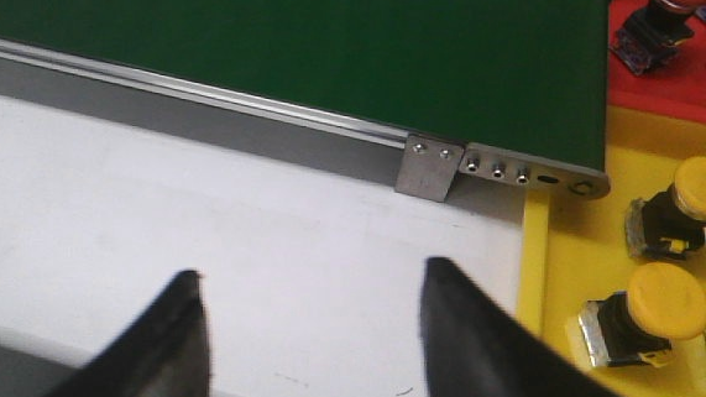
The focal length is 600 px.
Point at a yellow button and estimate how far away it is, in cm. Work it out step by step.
Pixel: (665, 299)
Edges: (666, 264), (666, 337)
Size in pixels = 337 - 264 = 73 px
Actual size ≈ 3.5 cm
Distance from the camera = focal length · actual size / size in pixels = 600 · 3.5 / 73 = 28.8 cm
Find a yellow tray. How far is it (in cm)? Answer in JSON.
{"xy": [575, 256], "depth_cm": 38.1}
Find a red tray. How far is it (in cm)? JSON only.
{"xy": [671, 90], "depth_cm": 44.8}
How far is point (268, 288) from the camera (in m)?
0.375
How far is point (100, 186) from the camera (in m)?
0.414
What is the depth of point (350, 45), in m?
0.386
